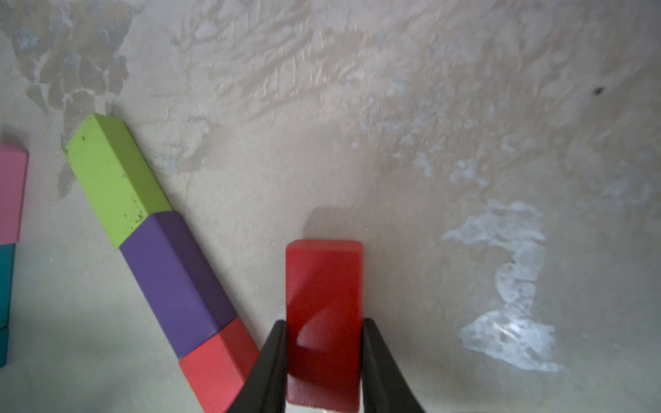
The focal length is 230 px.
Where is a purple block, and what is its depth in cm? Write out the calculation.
Pixel: (193, 310)
Edges: (143, 222), (208, 338)
Apparent size = √((208 - 143)² + (338 - 222)²) = 133 px
Real size ≈ 6.0 cm
Depth = focal length · real size / apparent size = 230 · 6.0 / 133 = 10.4 cm
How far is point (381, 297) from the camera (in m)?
0.10
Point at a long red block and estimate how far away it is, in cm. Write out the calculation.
Pixel: (324, 264)
Edges: (287, 325), (361, 326)
Apparent size = √((361 - 287)² + (326 - 325)²) = 74 px
Real size ≈ 2.8 cm
Depth = focal length · real size / apparent size = 230 · 2.8 / 74 = 8.7 cm
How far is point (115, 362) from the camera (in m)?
0.14
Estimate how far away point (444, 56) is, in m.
0.09
